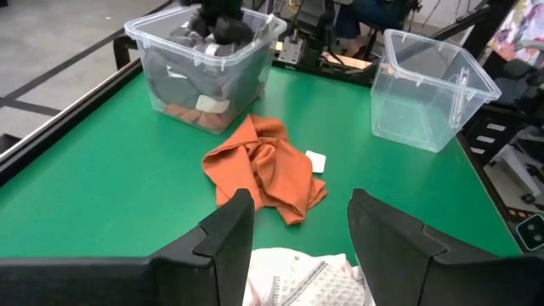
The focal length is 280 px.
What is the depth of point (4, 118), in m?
1.620
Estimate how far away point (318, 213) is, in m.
0.401
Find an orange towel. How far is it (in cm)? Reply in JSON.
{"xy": [256, 162], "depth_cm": 40.1}
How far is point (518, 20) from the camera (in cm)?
260.9
